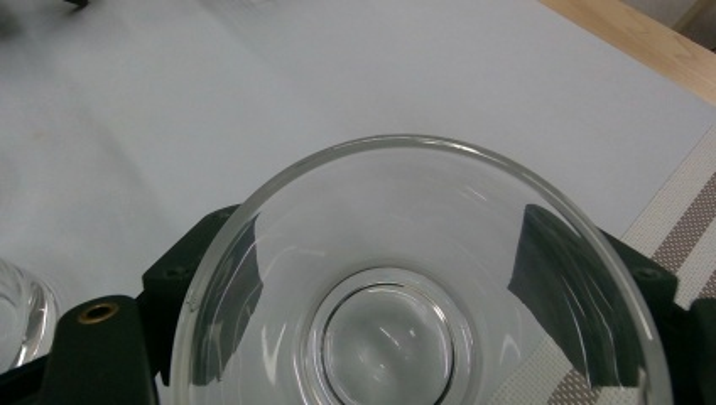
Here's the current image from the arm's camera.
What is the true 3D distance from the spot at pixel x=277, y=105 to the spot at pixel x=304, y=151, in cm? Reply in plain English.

The straight-line distance between the spot at pixel x=277, y=105 and the spot at pixel x=304, y=151 is 3.5 cm.

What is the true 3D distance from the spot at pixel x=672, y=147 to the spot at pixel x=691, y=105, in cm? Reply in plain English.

The straight-line distance between the spot at pixel x=672, y=147 and the spot at pixel x=691, y=105 is 3.9 cm.

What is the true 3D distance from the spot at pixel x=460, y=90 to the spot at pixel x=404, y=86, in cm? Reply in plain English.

The straight-line distance between the spot at pixel x=460, y=90 and the spot at pixel x=404, y=86 is 3.3 cm.

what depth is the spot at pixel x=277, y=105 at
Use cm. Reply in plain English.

From the lens, the spot at pixel x=277, y=105 is about 20.2 cm away.

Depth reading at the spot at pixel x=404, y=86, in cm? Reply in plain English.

The camera sees the spot at pixel x=404, y=86 at a depth of 21.2 cm.

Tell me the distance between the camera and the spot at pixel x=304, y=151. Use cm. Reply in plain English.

The scene depth at the spot at pixel x=304, y=151 is 18.9 cm.

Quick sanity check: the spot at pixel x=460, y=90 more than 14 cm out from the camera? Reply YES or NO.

YES

